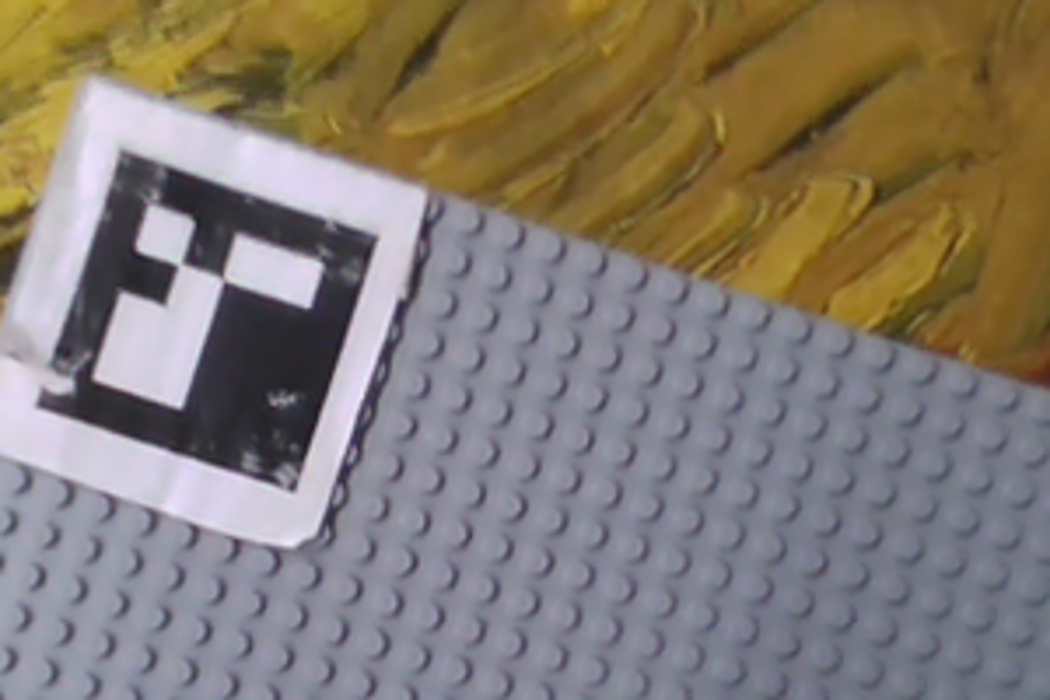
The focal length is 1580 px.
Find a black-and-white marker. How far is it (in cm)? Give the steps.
Position in the image: (215, 267)
Edge pixels: (136, 498), (262, 134)
Size in the image = sqrt((262 - 136)**2 + (498 - 134)**2) = 385 px
Actual size ~ 7.0 cm
Depth = focal length * actual size / size in the image = 1580 * 7.0 / 385 = 28.7 cm
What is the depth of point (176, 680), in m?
0.29
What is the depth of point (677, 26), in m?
0.29
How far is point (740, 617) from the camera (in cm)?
29.0
